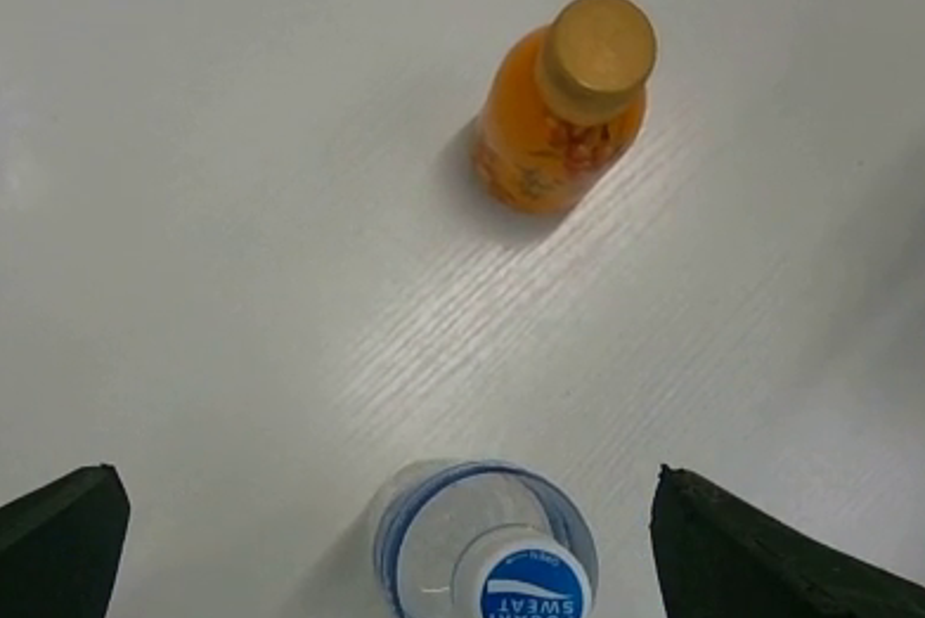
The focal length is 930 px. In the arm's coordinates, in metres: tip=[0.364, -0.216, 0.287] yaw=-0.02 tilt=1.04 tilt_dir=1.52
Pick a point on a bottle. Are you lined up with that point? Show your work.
Bottle: pixel (566, 103)
Spot straight below the gripper: (368, 518)
Error right in the image ≈ 0.071 m
Error up in the image ≈ 0.147 m
Image right, in the arm's axes = (cos(yaw), sin(yaw)) = (cos(-0.02), sin(-0.02)) = (1.000, -0.020)
Image up, in the arm's axes = (-sin(yaw), cos(yaw)) = (0.020, 1.000)
Move = error right · image right + error up · image up = 0.071 · (1.000, -0.020) + 0.147 · (0.020, 1.000) = (0.074, 0.146) m
Target = tip + move = (0.364, -0.216) + (0.074, 0.146) = (0.438, -0.070) m
Distance to move = √(0.074² + 0.146²) = 0.164 m
Lined up (within 0.02 m)? 0.164 ≥ 0.02, so no
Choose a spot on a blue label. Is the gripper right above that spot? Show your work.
Blue label: pixel (535, 597)
Spot straight below the gripper: (368, 518)
Error right in the image ≈ 0.038 m
Error up in the image ≈ -0.022 m
Image right, in the arm's axes = (cos(yaw), sin(yaw)) = (cos(-0.02), sin(-0.02)) = (1.000, -0.020)
Image up, in the arm's axes = (-sin(yaw), cos(yaw)) = (0.020, 1.000)
Move = error right · image right + error up · image up = 0.038 · (1.000, -0.020) + (-0.022) · (0.020, 1.000) = (0.038, -0.023) m
Target = tip + move = (0.364, -0.216) + (0.038, -0.023) = (0.402, -0.239) m
Distance to move = √(0.038² + (-0.023)²) = 0.044 m
Lined up (within 0.02 m)? 0.044 ≥ 0.02, so no
